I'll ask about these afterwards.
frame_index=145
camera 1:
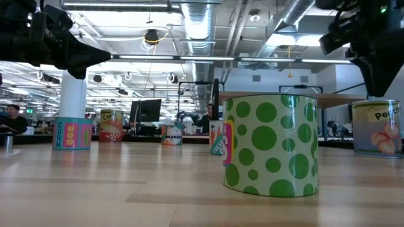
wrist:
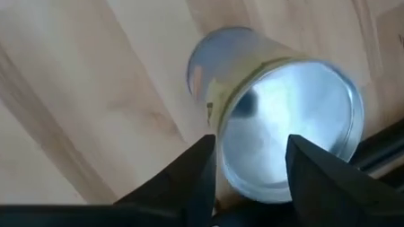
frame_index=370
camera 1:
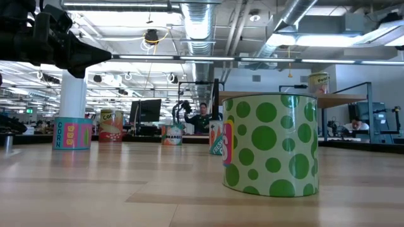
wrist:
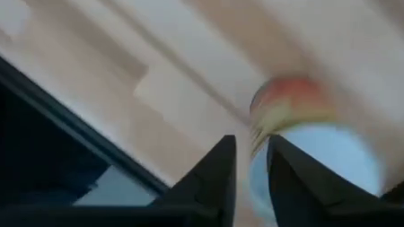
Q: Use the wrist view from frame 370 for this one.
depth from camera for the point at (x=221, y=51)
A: It's about 21.1 cm away.
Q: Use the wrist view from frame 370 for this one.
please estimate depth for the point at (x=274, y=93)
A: The depth is 20.1 cm.
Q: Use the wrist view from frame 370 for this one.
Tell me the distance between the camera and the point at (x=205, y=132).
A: 23.7 cm from the camera.
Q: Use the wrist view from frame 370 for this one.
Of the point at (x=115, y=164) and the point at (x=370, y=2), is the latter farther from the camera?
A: no
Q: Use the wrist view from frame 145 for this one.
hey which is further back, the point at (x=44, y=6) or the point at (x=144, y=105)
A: That's the point at (x=144, y=105).
